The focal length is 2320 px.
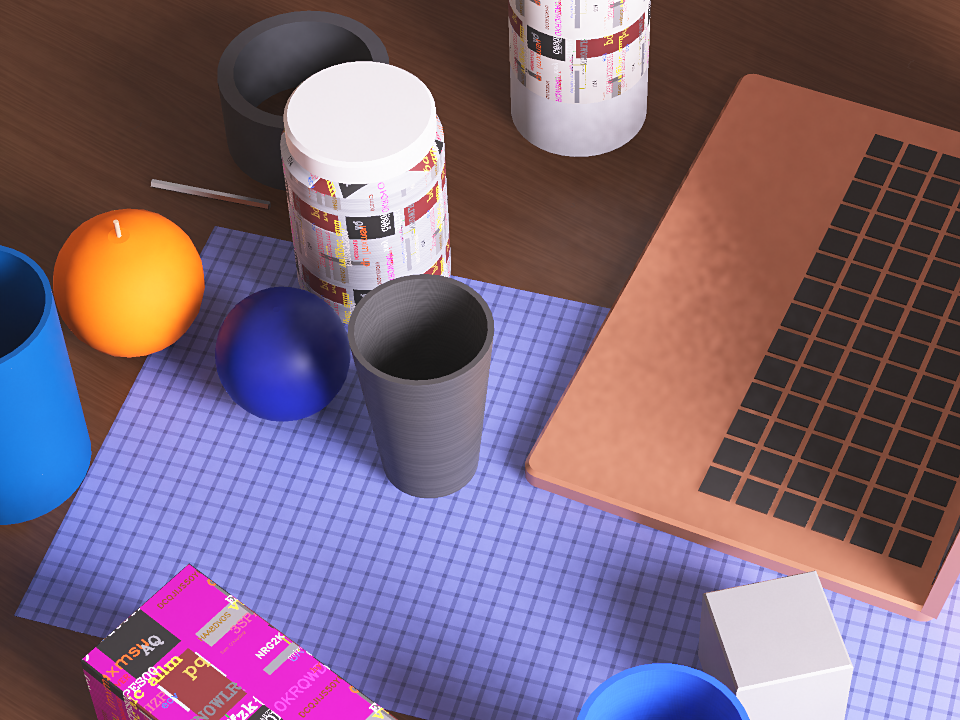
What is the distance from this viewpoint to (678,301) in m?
1.19

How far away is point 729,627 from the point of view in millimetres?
1011

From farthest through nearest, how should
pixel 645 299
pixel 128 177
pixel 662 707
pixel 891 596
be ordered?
pixel 128 177
pixel 645 299
pixel 891 596
pixel 662 707

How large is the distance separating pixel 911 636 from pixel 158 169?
489 millimetres

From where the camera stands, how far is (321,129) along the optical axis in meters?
1.12

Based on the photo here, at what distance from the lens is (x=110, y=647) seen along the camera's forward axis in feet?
3.26

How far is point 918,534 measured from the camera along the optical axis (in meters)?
1.09

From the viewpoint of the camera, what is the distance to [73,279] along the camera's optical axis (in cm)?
114.5

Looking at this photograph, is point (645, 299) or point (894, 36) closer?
point (645, 299)

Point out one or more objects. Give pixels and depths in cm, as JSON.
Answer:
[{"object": "block", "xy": [777, 648], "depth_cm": 100.4}]

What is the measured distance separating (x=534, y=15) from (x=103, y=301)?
27.0cm

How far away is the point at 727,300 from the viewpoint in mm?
1186

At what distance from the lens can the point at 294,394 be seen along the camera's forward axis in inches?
44.01

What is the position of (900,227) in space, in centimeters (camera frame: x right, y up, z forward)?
(22.0, 6.9, 121.4)

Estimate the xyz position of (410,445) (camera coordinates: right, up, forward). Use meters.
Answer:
(-0.033, -0.040, 1.087)

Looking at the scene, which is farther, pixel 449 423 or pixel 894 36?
pixel 894 36

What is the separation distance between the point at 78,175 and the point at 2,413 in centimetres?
24.7

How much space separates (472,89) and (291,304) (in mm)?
243
